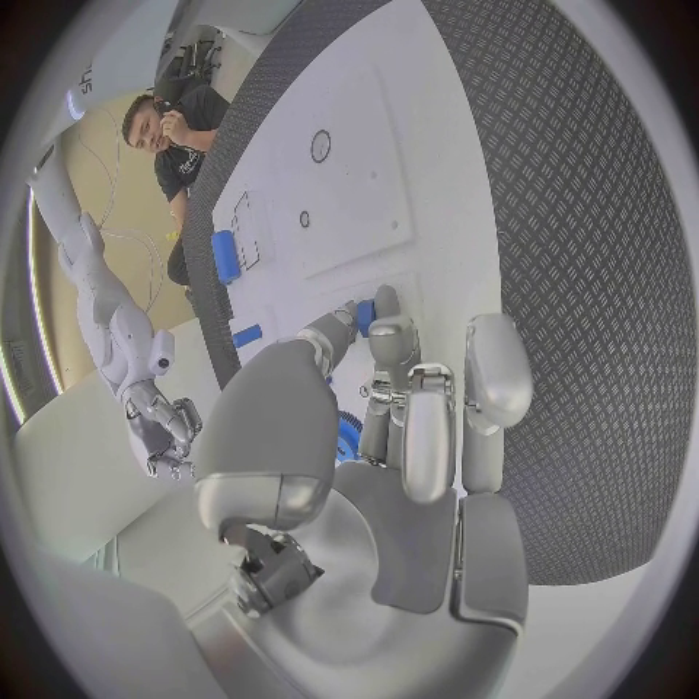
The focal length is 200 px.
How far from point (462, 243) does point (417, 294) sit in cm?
3.9

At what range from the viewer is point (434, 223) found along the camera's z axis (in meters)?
0.106

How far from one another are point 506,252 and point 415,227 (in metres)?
0.058

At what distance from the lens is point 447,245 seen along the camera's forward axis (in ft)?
0.349

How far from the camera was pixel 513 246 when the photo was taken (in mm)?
88

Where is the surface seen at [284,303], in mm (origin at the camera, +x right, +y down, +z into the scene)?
(-74, -42, 207)

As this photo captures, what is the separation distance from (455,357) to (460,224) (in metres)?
0.068

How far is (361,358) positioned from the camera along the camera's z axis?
0.537 feet

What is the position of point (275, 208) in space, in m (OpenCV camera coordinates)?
(-0.079, -0.119, 0.178)

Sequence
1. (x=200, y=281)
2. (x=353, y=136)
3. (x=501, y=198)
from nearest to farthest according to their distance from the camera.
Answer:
(x=501, y=198)
(x=353, y=136)
(x=200, y=281)

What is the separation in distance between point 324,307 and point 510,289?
0.473 ft

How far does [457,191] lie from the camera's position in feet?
0.304

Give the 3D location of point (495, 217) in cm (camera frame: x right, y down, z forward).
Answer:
(8.7, -6.5, 9.1)

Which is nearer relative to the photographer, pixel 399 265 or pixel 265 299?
pixel 399 265

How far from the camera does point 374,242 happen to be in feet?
0.423

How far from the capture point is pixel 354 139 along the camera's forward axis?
0.368 feet

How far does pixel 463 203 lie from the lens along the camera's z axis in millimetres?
93

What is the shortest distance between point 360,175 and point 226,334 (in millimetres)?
381

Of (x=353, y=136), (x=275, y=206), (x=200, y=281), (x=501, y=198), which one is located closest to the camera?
(x=501, y=198)

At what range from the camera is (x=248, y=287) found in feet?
0.826

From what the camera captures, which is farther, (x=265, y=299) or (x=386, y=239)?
(x=265, y=299)

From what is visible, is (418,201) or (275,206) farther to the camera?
(275,206)

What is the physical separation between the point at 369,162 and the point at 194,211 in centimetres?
51.5
